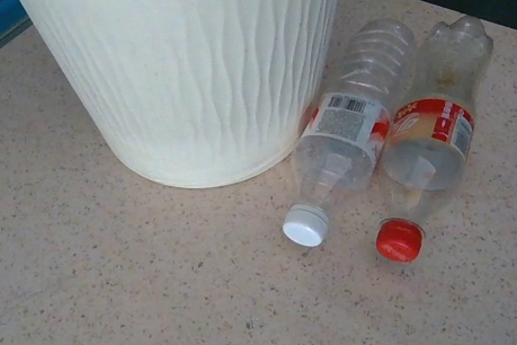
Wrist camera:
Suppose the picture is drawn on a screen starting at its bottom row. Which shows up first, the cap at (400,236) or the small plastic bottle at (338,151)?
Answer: the cap
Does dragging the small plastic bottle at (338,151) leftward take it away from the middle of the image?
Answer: no
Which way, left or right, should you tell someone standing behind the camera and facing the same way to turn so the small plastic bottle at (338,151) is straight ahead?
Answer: right
